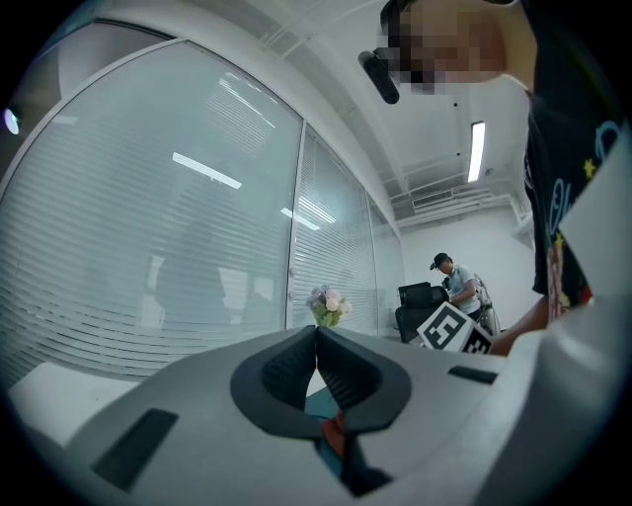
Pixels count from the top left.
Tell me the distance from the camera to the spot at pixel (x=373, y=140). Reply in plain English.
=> The distance between the lens and the spot at pixel (x=373, y=140) is 2074 mm.
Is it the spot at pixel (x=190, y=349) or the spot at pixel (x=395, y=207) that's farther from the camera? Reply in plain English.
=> From the camera's viewpoint, the farther of the spot at pixel (x=190, y=349) and the spot at pixel (x=395, y=207) is the spot at pixel (x=395, y=207).
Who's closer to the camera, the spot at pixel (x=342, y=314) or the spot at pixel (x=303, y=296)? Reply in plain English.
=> Between the spot at pixel (x=342, y=314) and the spot at pixel (x=303, y=296), the one that comes first in depth is the spot at pixel (x=342, y=314).
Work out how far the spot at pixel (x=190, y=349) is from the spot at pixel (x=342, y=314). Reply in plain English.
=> From the spot at pixel (x=190, y=349) to the spot at pixel (x=342, y=314) it is 486 mm.
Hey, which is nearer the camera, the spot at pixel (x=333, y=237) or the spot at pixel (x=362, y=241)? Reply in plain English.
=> The nearer to the camera, of the spot at pixel (x=333, y=237) and the spot at pixel (x=362, y=241), is the spot at pixel (x=333, y=237).
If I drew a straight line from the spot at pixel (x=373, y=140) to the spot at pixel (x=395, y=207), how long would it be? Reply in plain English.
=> Between the spot at pixel (x=373, y=140) and the spot at pixel (x=395, y=207), the distance is 1778 mm.
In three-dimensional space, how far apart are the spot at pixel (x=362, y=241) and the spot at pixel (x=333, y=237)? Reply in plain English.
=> Between the spot at pixel (x=362, y=241) and the spot at pixel (x=333, y=237), the distance is 494 mm.
